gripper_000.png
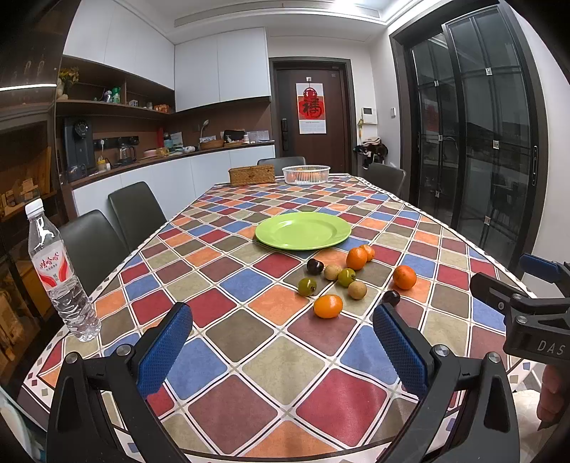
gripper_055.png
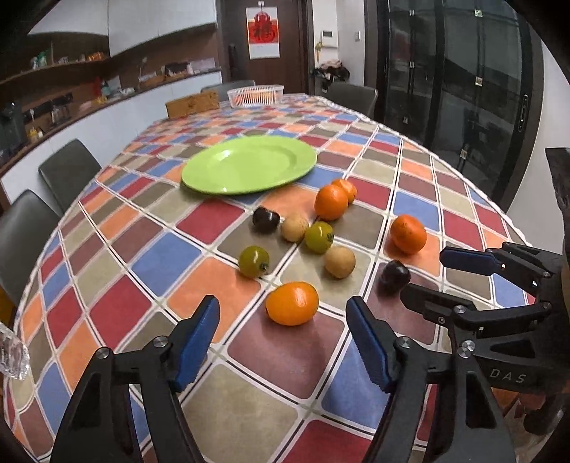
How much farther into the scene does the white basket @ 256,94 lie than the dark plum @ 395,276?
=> Close to 61.3 centimetres.
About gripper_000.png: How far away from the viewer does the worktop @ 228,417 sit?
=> The depth is 15.1 centimetres.
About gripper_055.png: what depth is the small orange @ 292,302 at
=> 14.4 centimetres.
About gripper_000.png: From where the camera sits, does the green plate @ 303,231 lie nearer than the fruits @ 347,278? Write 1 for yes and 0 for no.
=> 0
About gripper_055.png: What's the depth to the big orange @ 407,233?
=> It's about 18.3 centimetres away.
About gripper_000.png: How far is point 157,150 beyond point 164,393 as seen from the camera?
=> Roughly 168.3 centimetres.
